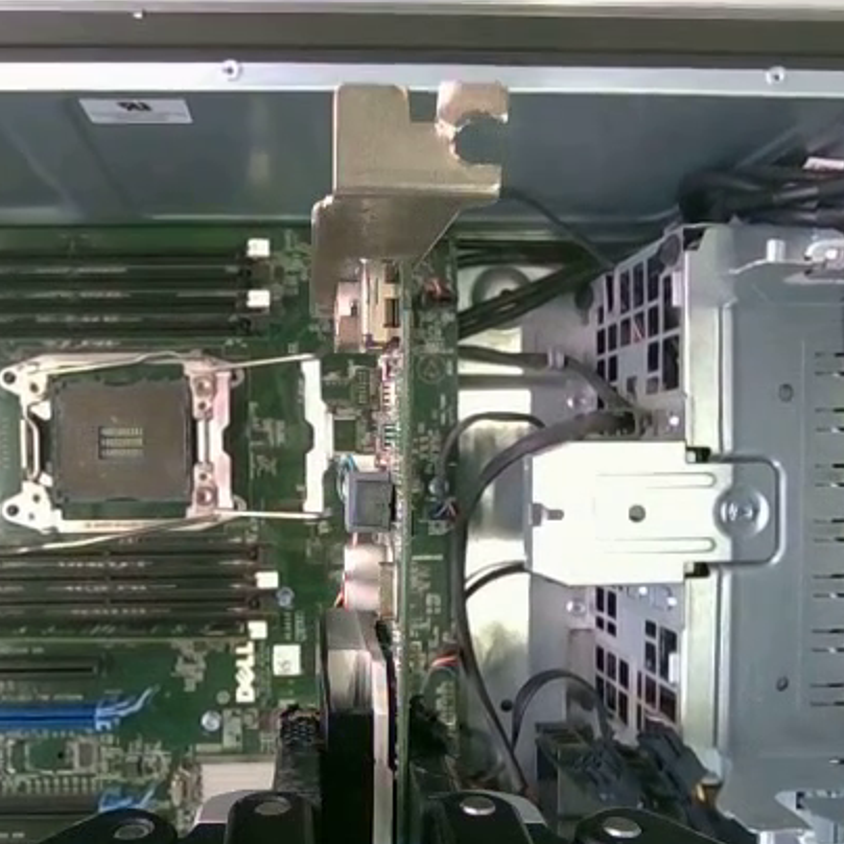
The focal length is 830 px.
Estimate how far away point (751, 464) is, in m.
0.28
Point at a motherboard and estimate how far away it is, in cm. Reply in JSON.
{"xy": [69, 477], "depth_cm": 34.6}
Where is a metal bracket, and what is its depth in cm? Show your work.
Pixel: (627, 512)
Edge pixels: (529, 513), (778, 513)
Size in the image = 778 - 529 = 249 px
True size ≈ 8.5 cm
Distance = focal length × true size / size in the image = 830 × 8.5 / 249 = 28.3 cm
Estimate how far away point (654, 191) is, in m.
0.31
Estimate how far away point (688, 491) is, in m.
0.28
